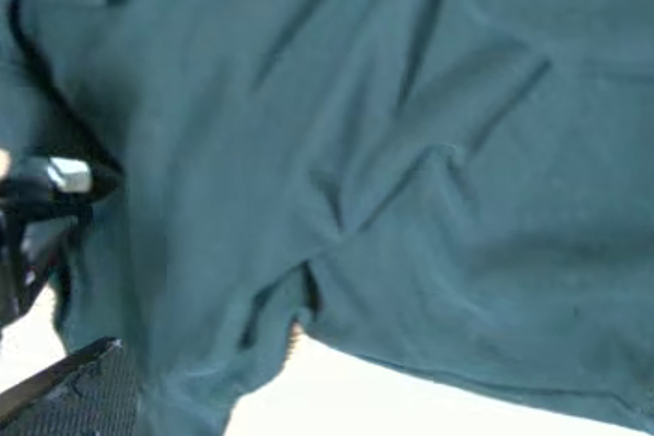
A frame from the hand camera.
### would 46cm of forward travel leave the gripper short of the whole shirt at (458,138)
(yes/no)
no

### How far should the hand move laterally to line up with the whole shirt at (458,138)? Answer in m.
0.028m to the right

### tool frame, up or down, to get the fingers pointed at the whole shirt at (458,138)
down

